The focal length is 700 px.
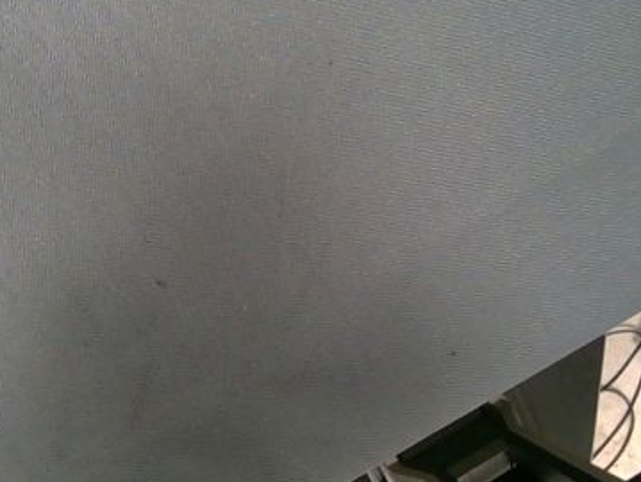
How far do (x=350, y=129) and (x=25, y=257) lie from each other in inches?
3.85

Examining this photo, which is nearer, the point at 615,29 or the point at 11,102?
the point at 11,102

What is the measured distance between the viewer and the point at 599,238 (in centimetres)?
23.6

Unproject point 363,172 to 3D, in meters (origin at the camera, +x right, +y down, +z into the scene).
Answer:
(0.012, -0.020, 0.207)

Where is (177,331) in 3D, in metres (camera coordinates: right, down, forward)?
(-0.042, 0.026, 0.200)

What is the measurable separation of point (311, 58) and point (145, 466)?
0.13 m

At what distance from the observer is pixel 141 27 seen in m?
0.18

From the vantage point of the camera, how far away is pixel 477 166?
0.22 m

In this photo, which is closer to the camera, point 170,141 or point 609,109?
point 170,141

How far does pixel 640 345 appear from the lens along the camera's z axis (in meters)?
1.36

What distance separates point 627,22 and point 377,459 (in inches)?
6.30

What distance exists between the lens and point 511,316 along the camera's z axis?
23.3 cm

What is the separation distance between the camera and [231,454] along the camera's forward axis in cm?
21.4

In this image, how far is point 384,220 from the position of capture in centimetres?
21.2

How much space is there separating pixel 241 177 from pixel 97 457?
0.09 metres

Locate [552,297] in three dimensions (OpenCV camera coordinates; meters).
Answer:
(0.077, 0.019, 0.236)

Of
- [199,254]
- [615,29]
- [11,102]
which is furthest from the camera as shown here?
[615,29]

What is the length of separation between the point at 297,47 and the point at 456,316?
9.9 cm

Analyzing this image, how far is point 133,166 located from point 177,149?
0.01m

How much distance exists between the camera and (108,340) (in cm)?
19.5

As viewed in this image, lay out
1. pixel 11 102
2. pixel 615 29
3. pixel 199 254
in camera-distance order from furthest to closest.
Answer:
pixel 615 29 > pixel 199 254 > pixel 11 102

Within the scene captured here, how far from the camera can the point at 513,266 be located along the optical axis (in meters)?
0.23

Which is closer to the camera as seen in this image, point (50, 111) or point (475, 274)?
point (50, 111)
